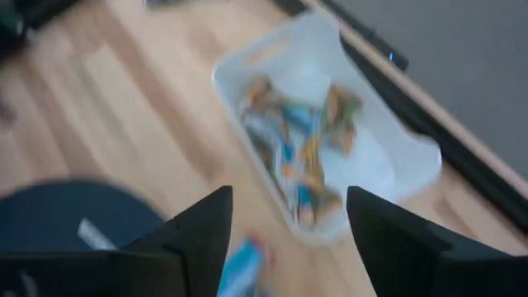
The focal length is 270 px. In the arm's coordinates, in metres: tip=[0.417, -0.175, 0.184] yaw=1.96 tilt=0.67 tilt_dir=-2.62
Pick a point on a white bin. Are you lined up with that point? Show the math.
White bin: at (391, 165)
Spot straight below the gripper: (292, 217)
Gap right in the picture ≈ 0.109 m
Gap up in the picture ≈ 0.058 m
Picture right, in the arm's axes = (cos(yaw), sin(yaw)) = (cos(1.96), sin(1.96)) = (-0.379, 0.925)
Picture up, in the arm's axes = (-sin(yaw), cos(yaw)) = (-0.925, -0.379)
Move = gap right · picture right + gap up · picture up = 0.109 · (-0.379, 0.925) + 0.058 · (-0.925, -0.379) = (-0.095, 0.079) m
Target = tip + move = (0.417, -0.175) + (-0.095, 0.079) = (0.322, -0.096) m
Distance to move = √((-0.095)² + 0.079²) = 0.124 m
Lined up (within 0.02 m)? 0.124 ≥ 0.02, so no
